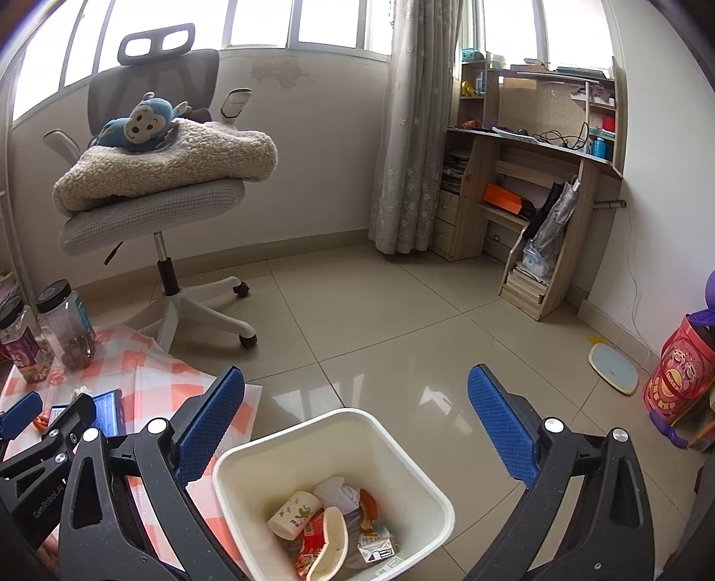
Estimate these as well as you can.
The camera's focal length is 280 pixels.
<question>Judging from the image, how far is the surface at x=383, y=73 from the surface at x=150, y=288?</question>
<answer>63.3 inches.</answer>
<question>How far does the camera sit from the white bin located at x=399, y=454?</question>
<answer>11.4 inches.</answer>
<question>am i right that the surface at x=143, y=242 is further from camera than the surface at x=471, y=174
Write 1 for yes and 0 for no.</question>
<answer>0</answer>
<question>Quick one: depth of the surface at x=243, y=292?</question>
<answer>40.9 inches.</answer>
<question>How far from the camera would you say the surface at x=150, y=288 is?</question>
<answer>41.2 inches.</answer>
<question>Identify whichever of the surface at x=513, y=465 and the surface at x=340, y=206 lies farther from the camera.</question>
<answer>The surface at x=340, y=206.</answer>
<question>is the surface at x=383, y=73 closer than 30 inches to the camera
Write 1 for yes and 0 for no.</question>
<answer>0</answer>
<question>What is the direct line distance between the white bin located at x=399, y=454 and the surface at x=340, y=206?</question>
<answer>51.6 inches.</answer>
